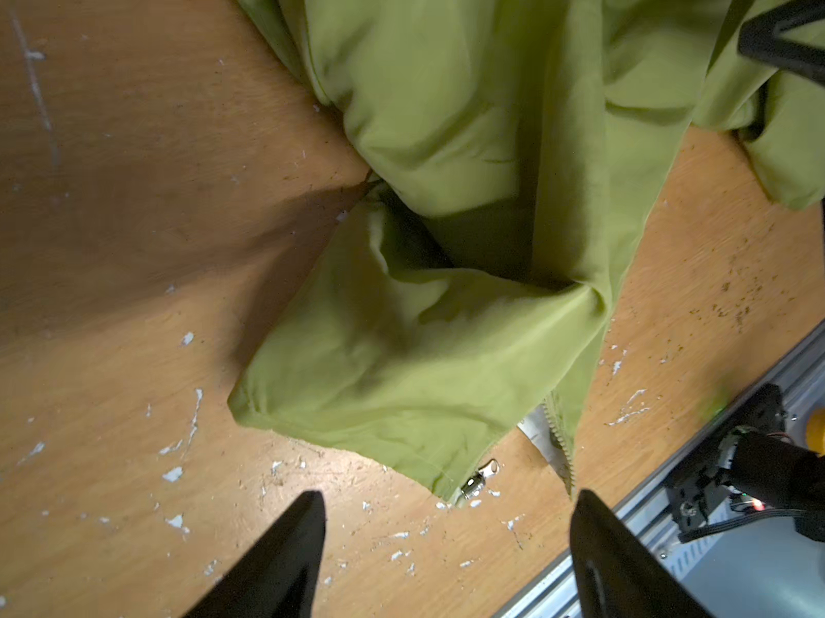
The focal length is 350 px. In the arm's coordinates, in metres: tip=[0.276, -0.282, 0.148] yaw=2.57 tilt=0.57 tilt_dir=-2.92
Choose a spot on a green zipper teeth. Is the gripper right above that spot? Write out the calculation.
Green zipper teeth: pixel (559, 433)
Going straight down, the gripper lands at: (374, 422)
Gap right in the picture ≈ 0.154 m
Gap up in the picture ≈ -0.047 m
Picture right, in the arm's axes = (cos(yaw), sin(yaw)) = (cos(2.57), sin(2.57)) = (-0.841, 0.541)
Picture up, in the arm's axes = (-sin(yaw), cos(yaw)) = (-0.541, -0.841)
Move = gap right * picture right + gap up * picture up = 0.154 * (-0.841, 0.541) + (-0.047) * (-0.541, -0.841) = (-0.104, 0.123) m
Target = tip + move = (0.276, -0.282) + (-0.104, 0.123) = (0.172, -0.159) m
Length of the move = sqrt((-0.104)^2 + 0.123^2) = 0.161 m
Lined up (within 0.02 m)? 0.161 >= 0.02, so no
